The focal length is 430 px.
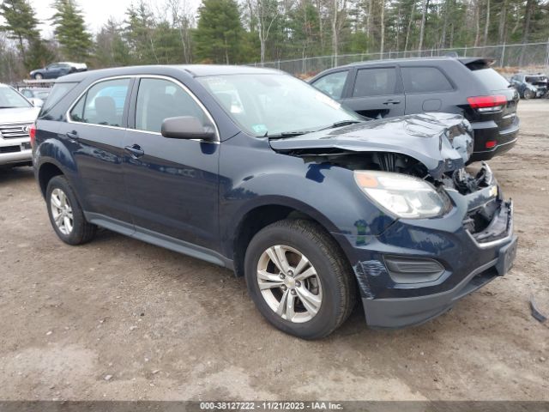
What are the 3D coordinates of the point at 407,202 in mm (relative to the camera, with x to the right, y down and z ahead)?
(732, -21, 2389)

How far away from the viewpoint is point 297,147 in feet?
8.71

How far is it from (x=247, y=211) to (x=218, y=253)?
1.71ft

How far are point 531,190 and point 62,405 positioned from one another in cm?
625

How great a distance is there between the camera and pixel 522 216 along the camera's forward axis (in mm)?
5023

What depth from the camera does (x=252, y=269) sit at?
2951 mm

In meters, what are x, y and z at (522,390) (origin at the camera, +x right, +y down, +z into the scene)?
(1.33, 0.99, 2.32)

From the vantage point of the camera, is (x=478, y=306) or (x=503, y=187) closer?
(x=478, y=306)

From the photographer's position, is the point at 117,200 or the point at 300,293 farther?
the point at 117,200

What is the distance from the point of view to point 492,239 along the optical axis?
2576 mm

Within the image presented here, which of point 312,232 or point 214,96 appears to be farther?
point 214,96

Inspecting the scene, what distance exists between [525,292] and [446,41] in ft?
187

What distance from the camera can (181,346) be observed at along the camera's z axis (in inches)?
112

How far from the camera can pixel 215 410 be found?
2.29 meters

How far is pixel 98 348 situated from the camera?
2865mm

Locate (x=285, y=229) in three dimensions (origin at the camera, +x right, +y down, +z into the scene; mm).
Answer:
(67, 146, 2686)

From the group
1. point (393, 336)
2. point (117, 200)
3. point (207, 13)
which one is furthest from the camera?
point (207, 13)

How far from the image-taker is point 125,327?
309 centimetres

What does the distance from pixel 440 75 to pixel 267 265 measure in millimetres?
4632

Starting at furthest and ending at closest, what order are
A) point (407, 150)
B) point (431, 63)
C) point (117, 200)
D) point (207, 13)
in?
point (207, 13)
point (431, 63)
point (117, 200)
point (407, 150)

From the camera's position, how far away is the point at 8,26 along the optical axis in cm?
4950

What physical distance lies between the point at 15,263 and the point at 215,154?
107 inches

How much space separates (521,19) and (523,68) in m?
21.2
